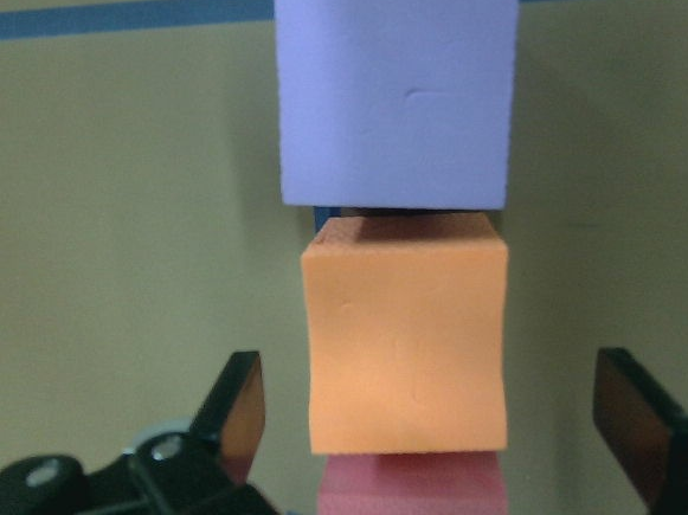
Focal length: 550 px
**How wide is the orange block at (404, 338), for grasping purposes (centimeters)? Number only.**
5.4

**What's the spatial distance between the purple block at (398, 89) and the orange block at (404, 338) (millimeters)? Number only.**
68

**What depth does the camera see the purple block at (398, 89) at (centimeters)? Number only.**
13.9

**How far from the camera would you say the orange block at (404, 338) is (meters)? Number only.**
0.156

